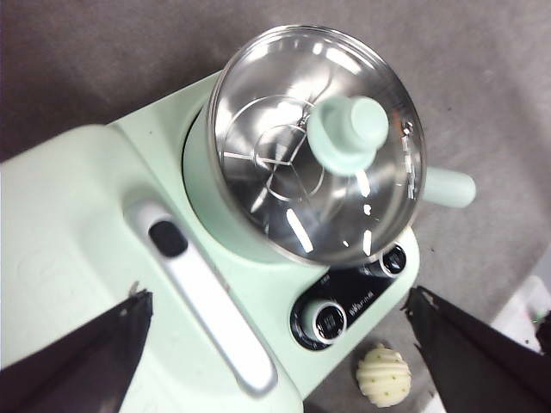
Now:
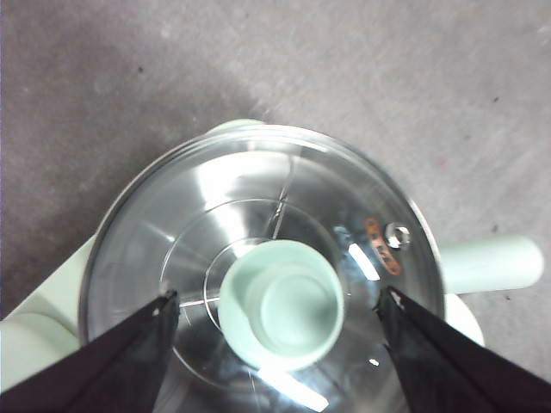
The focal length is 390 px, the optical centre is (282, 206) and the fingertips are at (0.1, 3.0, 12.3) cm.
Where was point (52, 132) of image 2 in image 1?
[126, 20]
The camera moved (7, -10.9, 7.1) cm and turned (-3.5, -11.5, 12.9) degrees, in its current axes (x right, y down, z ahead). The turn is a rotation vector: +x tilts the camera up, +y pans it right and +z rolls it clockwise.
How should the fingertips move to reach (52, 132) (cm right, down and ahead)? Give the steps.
Same point in image 1: (126, 20)
Lens distortion: small
Corrected for the turn = (126, 20) rotated by (3.5, 11.5, -12.9) degrees = (170, 34)
Parallax in x = 170 - 52 = 118 px
Pixels from centre = 170 - 282 = -112 px
Depth = (focal length * move right - pixels from centre * move ahead) / parallax = (390 * 7 - (-112) * 7.1) / 118 = (2730 - (-795.2)) / 118 = 3525.2 / 118 = 29.9 cm
Right of the camera ≈ -17.5 cm
Down from the camera ≈ -5.6 cm
From the fingertips = (right, down, depth) - fingertips = (-17.5, -5.6, 29.9) - (0.1, 3.0, 12.3) = (-17.6, -8.6, 17.6) cm
Between the fingers? no
